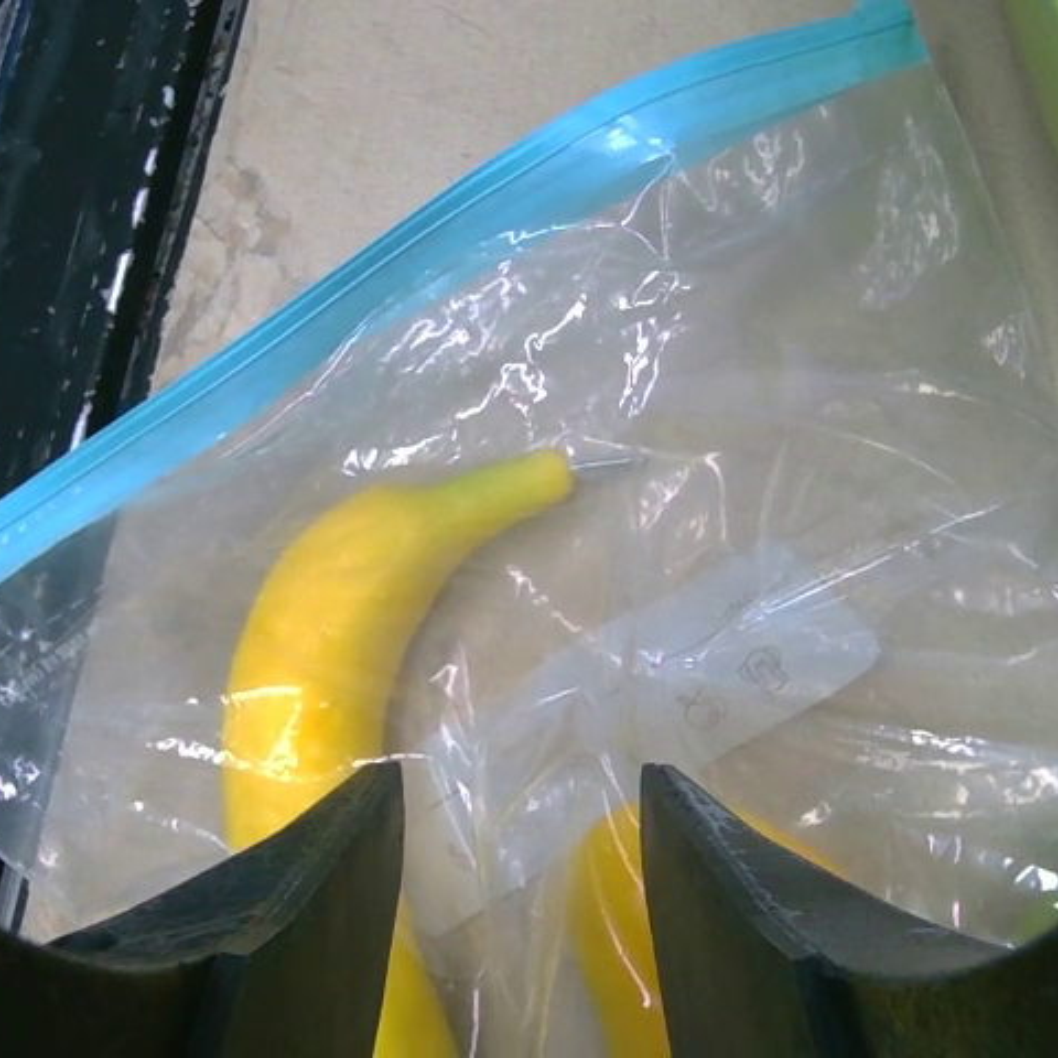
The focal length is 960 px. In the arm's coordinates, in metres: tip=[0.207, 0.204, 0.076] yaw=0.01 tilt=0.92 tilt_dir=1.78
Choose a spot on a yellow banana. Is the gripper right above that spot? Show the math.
Yellow banana: pixel (353, 583)
Where the gripper would land: (597, 751)
Offset right in the picture ≈ -0.051 m
Offset up in the picture ≈ 0.038 m
Picture right, in the arm's axes = (cos(yaw), sin(yaw)) = (cos(0.01), sin(0.01)) = (1.000, 0.010)
Picture up, in the arm's axes = (-sin(yaw), cos(yaw)) = (-0.010, 1.000)
Move = offset right · picture right + offset up · picture up = -0.051 · (1.000, 0.010) + 0.038 · (-0.010, 1.000) = (-0.051, 0.037) m
Goal = tip + move = (0.207, 0.204) + (-0.051, 0.037) = (0.156, 0.241) m
Length of the move = √((-0.051)² + 0.037²) = 0.063 m
Lined up (within 0.02 m)? 0.063 ≥ 0.02, so no
